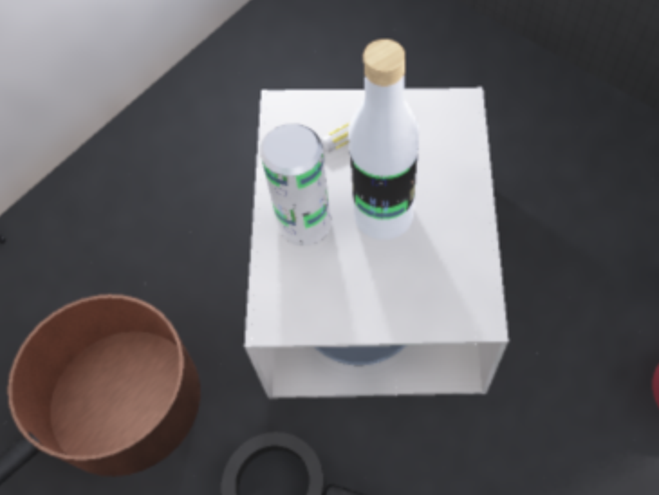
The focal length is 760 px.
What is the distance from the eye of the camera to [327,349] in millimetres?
846

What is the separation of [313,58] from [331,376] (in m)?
0.467

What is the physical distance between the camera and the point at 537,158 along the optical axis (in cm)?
97.5

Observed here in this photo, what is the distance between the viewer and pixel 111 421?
845 mm

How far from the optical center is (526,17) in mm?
1040

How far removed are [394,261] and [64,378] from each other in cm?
40.5

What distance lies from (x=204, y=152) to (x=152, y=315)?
0.269 meters

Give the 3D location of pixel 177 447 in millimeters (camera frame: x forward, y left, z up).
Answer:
(831, 162, -215)

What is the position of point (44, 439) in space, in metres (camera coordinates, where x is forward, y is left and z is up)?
(0.795, 0.288, -0.195)

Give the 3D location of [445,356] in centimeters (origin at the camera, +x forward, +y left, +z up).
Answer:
(85.2, -13.2, -12.4)

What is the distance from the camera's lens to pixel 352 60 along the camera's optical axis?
106.7cm

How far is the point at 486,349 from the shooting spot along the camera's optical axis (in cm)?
78.8

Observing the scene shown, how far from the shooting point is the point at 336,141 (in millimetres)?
784

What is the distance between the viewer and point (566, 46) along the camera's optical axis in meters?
1.028

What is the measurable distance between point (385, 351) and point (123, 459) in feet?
0.955

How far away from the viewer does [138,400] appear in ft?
2.803
